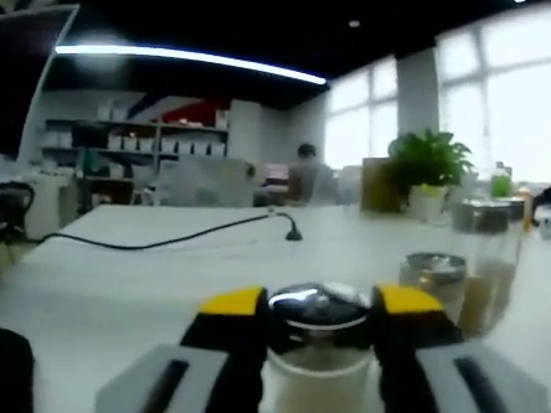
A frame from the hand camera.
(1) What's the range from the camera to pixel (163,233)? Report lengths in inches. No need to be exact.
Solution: 22
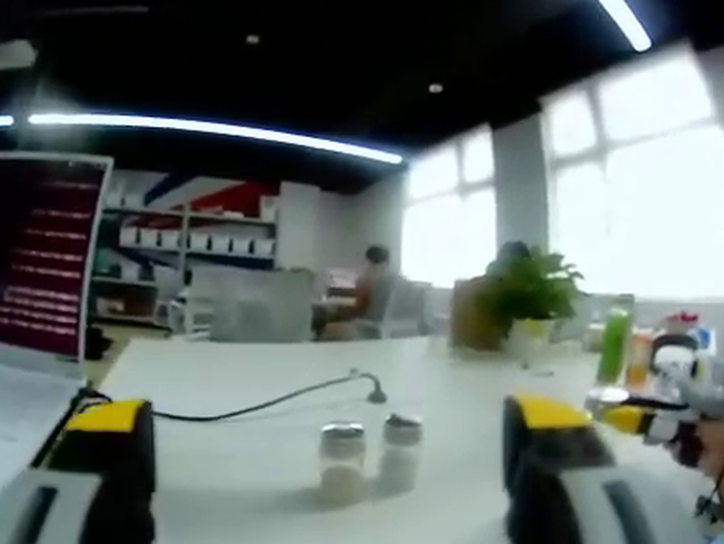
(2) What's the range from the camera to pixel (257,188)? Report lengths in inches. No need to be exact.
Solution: 198
